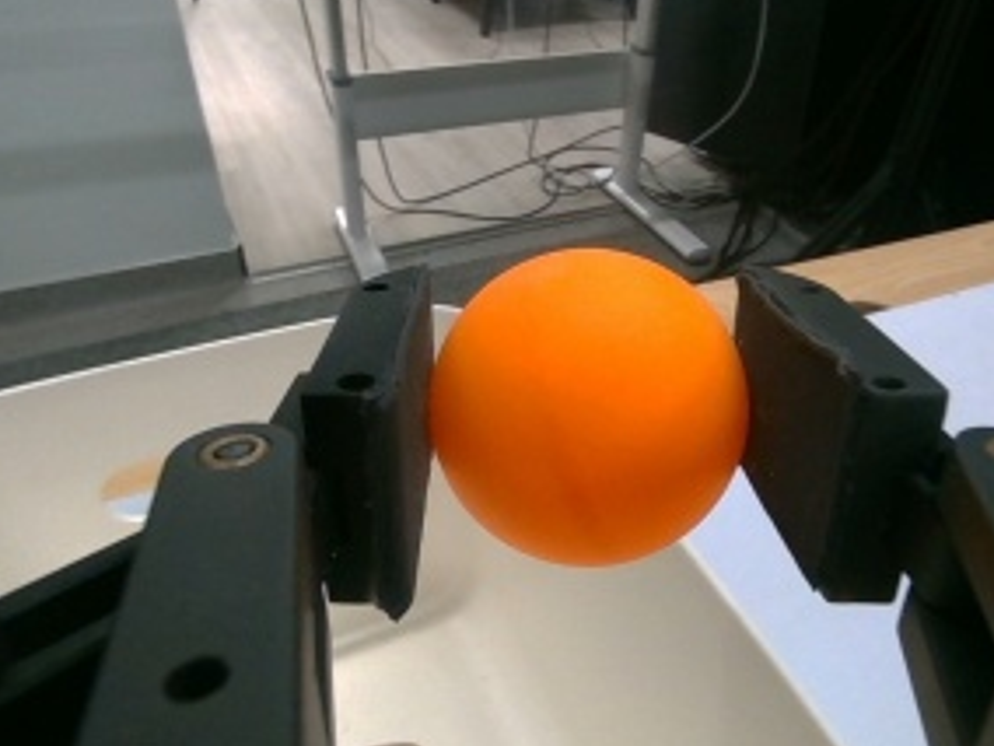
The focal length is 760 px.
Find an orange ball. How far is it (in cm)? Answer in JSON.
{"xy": [589, 387], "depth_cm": 9.6}
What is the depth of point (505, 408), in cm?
9.8
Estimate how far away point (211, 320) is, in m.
1.671
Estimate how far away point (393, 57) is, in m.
3.150
